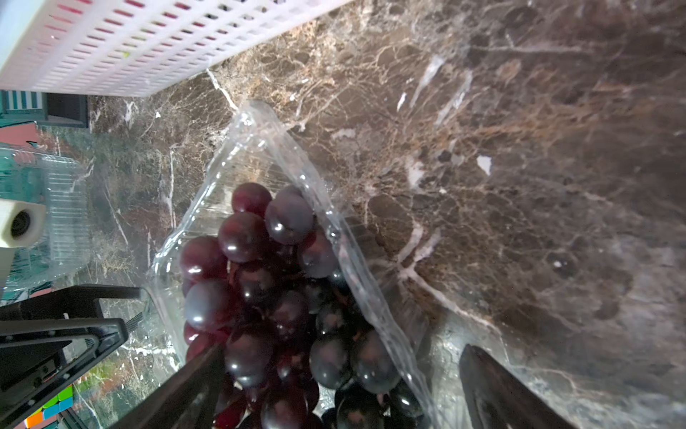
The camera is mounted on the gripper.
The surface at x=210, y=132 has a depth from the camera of 0.203m.
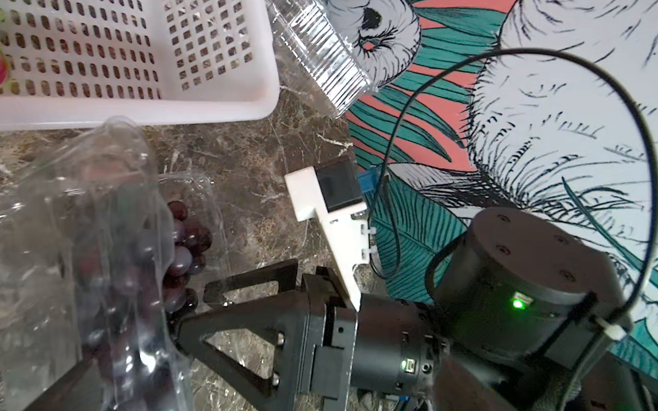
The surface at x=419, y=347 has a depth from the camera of 0.216m.
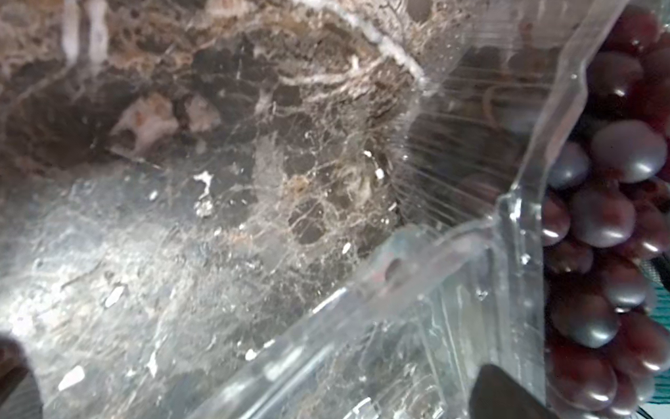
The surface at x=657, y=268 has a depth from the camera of 0.176m.
